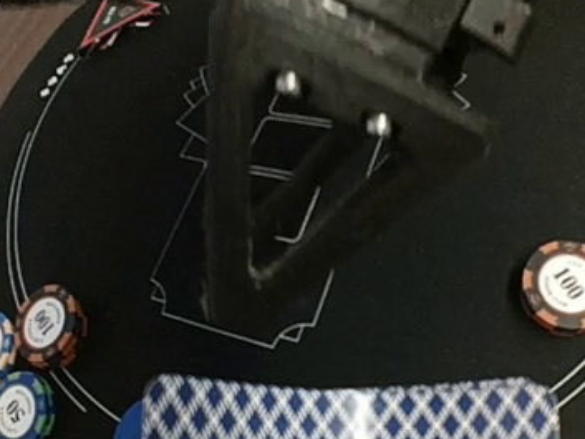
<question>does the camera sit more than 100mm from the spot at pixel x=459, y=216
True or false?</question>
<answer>true</answer>
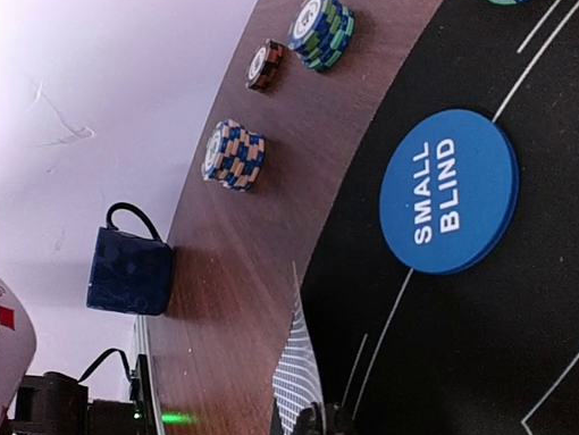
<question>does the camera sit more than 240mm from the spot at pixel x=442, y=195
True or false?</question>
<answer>false</answer>
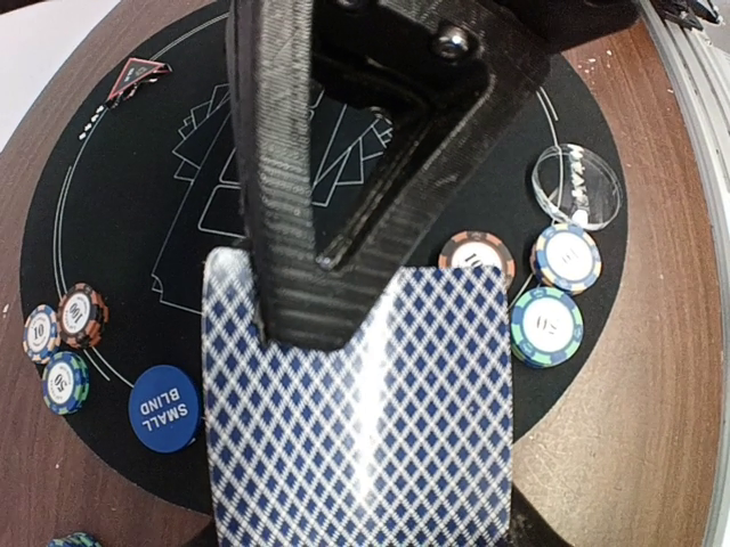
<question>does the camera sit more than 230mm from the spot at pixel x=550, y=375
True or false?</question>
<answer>false</answer>
